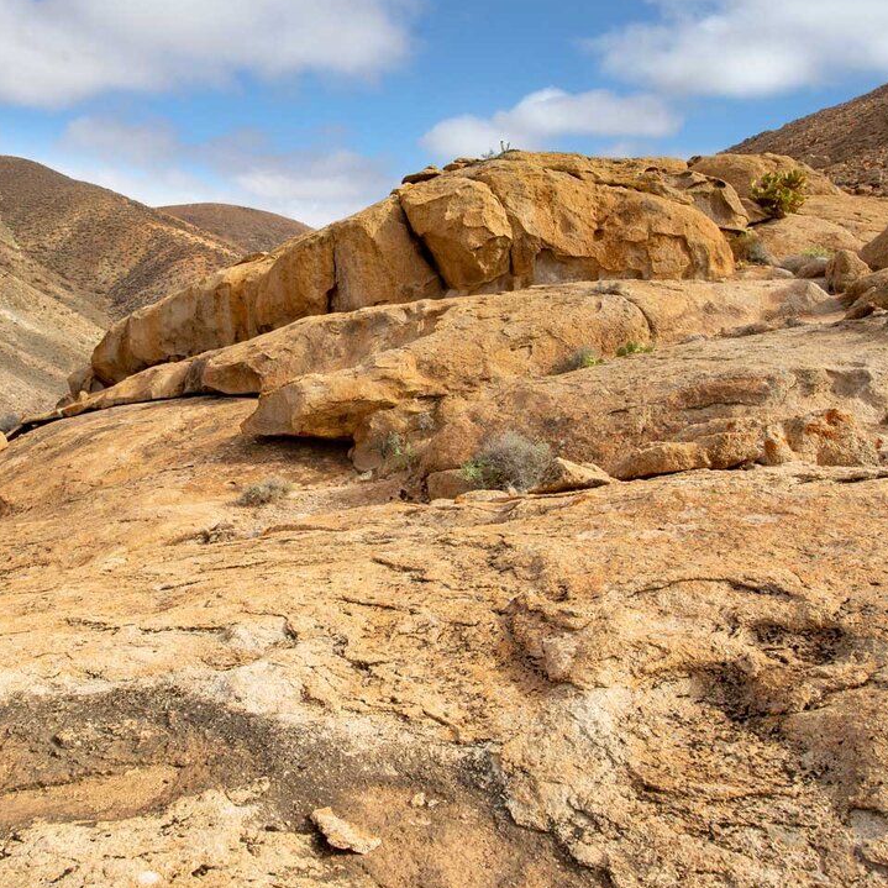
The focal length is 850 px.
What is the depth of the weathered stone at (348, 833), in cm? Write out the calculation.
Edges: (309, 814), (369, 852)
Physical size ≈ 20.9 cm
Apparent size = sqrt((369 - 309)^2 + (852 - 814)^2) = 71 px
Depth = focal length * physical size / apparent size = 850 * 20.9 / 71 = 250.2 cm
